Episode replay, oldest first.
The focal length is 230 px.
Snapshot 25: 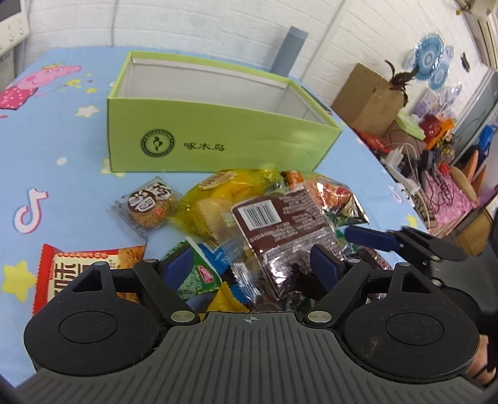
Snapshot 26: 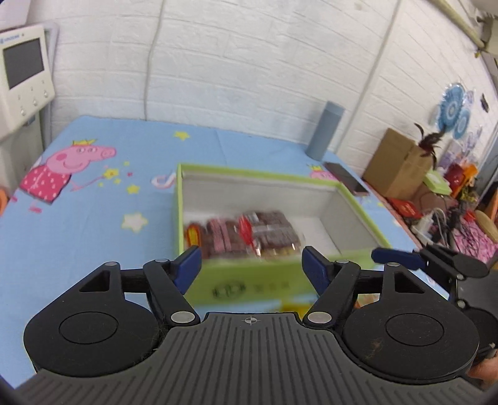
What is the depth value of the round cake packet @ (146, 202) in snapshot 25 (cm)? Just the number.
18.6

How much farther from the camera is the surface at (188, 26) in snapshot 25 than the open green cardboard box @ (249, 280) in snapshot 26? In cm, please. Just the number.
29.7

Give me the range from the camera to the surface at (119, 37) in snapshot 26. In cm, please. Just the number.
40.8

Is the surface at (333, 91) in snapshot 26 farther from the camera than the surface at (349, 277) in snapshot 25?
yes

